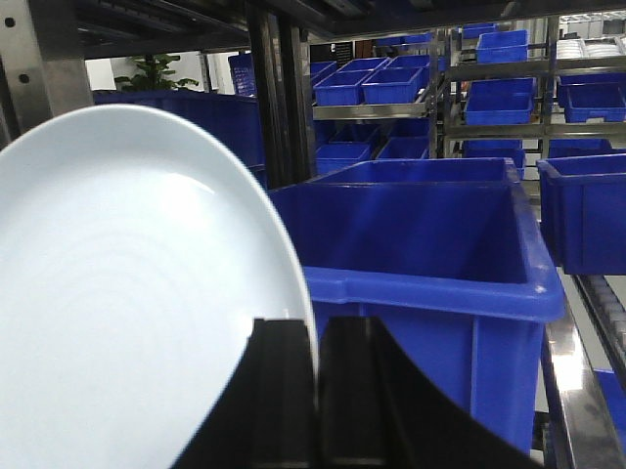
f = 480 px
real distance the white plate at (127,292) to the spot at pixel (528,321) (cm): 21.4
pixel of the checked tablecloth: checked tablecloth not found
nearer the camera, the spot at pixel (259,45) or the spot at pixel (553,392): spot at pixel (553,392)
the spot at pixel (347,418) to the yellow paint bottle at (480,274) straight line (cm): can't see any yellow paint bottle
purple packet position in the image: purple packet not visible
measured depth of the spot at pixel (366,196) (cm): 74.3
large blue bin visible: yes
